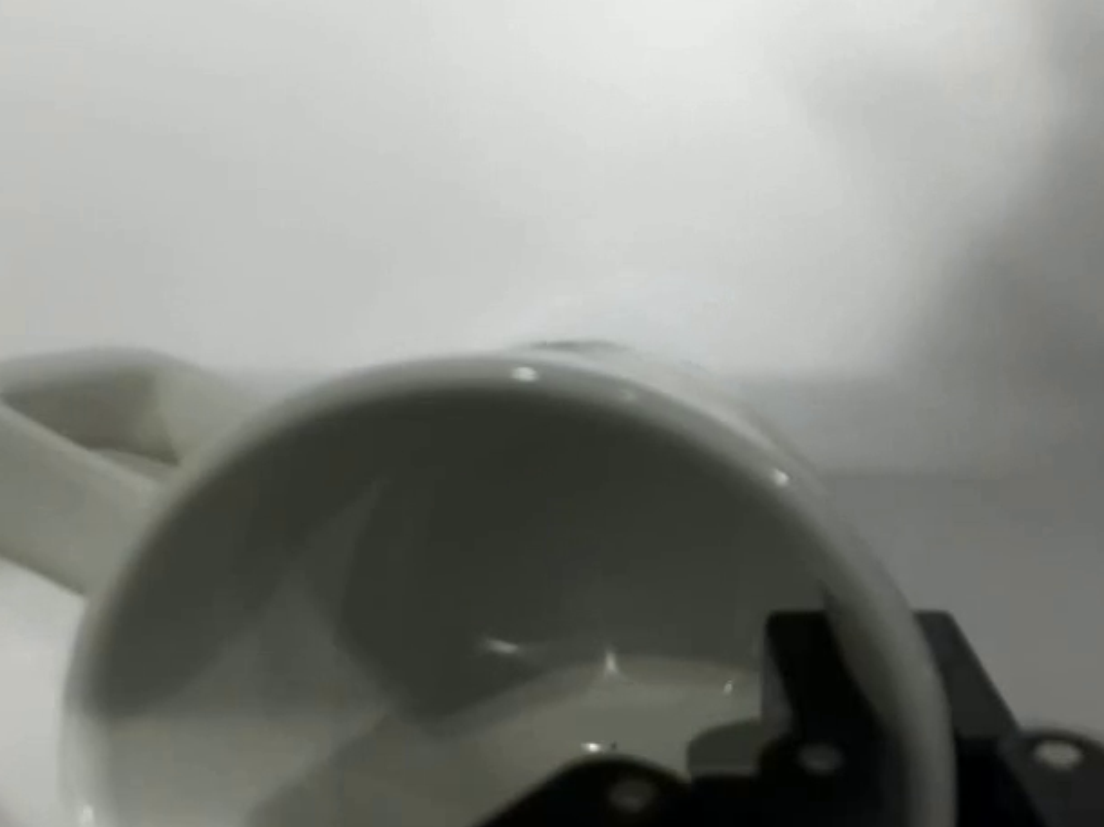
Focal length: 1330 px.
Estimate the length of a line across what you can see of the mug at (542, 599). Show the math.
True size ≈ 9.2 cm
Opposite edges: (65, 693), (855, 538)
Size in the image = √((855 − 65)² + (693 − 538)²) = 805 px
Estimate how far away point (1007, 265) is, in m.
0.221
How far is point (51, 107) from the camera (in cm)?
21.1
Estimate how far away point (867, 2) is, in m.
0.211
